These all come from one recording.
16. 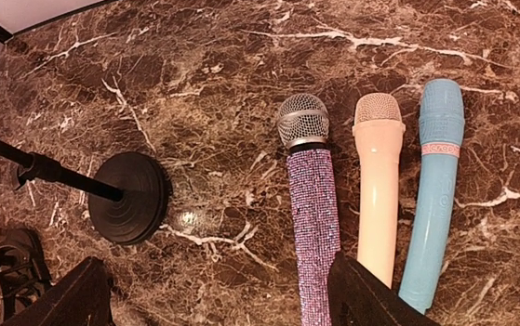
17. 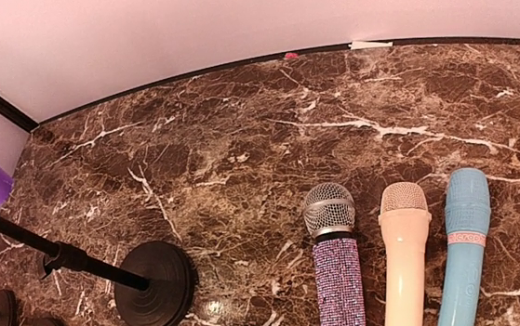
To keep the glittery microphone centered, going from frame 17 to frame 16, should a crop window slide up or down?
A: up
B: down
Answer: A
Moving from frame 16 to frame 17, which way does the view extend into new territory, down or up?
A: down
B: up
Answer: B
